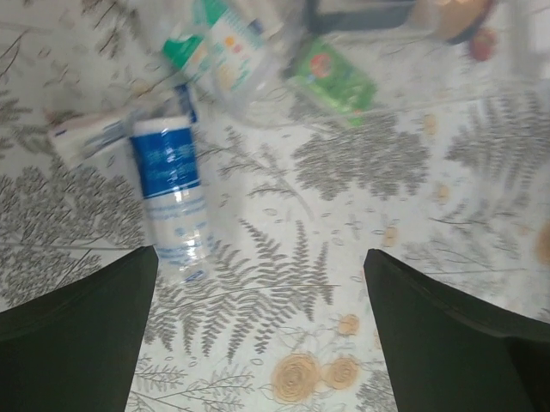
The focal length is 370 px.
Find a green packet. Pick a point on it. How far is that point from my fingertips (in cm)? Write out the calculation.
Where the fingertips would meet: at (262, 256), depth ≈ 14.9 cm
Green packet: at (339, 87), depth ≈ 24.5 cm
Ahead = object depth - fingertip depth = 24.5 - 14.9 = 9.6 cm
Right of the fingertips ≈ 5.0 cm
Down from the fingertips ≈ -10.0 cm
Distance = sqrt(ahead^2 + right^2 + down^2) = sqrt(9.6^2 + 5.0^2 + (-10.0)^2) = 14.7 cm
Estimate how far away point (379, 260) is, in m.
0.136
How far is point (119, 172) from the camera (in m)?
0.222
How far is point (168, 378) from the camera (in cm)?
24.5
